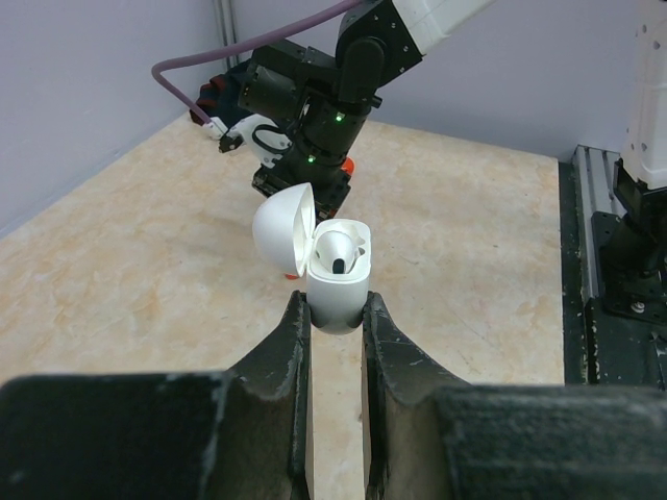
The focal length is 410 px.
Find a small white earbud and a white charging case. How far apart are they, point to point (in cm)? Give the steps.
Small white earbud: pixel (337, 252), depth ≈ 12.5 cm
White charging case: pixel (286, 234), depth ≈ 12.1 cm
Difference across the image ≈ 1.6 cm
Depth difference = 12.5 − 12.1 = 0.4 cm
Straight-line distance = √(difference across the image² + depth difference²) = √(1.6² + 0.4²) = 1.6 cm
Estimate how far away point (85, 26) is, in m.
0.572
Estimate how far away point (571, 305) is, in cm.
49.6
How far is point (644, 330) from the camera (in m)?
0.450
